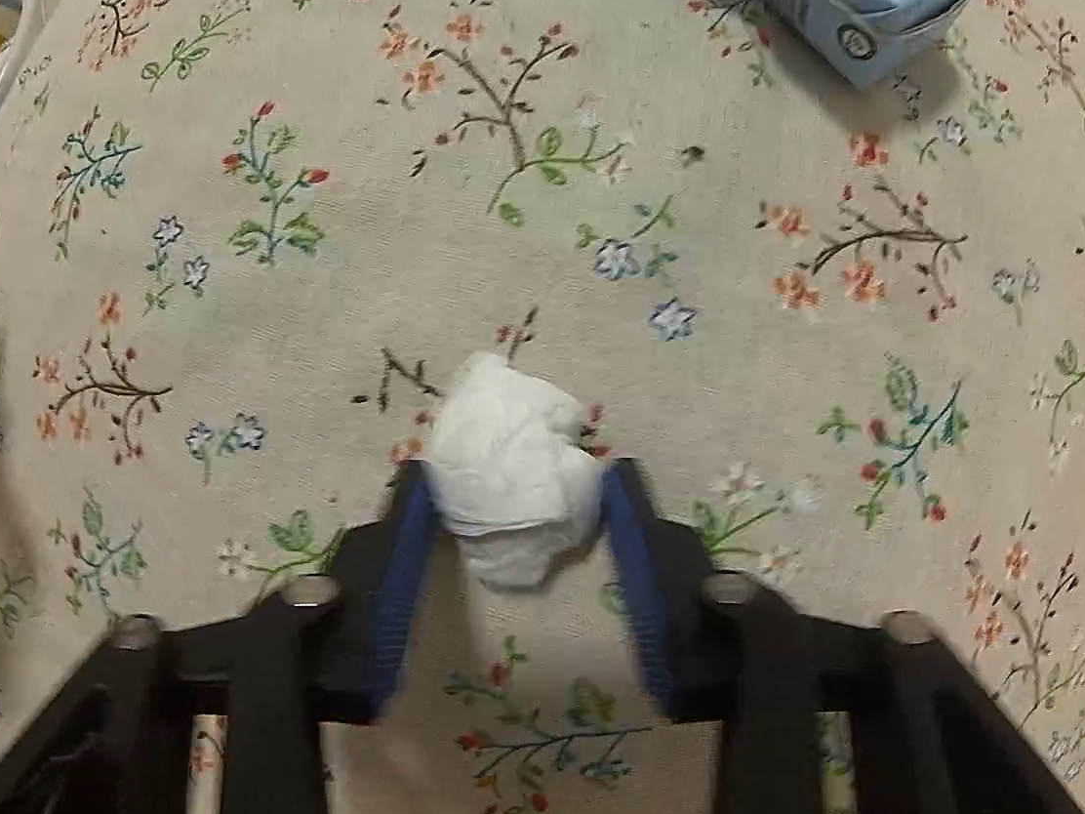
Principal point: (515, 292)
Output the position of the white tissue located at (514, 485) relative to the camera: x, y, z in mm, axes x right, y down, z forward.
[-1, 29, 107]
